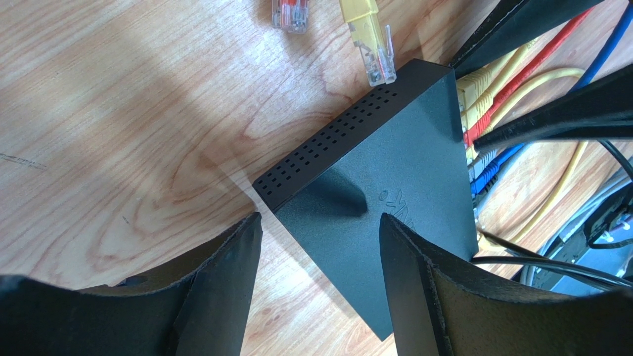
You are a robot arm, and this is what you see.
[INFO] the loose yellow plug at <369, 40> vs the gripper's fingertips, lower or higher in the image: higher
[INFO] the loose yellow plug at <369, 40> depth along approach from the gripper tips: 2 cm
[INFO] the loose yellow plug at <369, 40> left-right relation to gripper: right
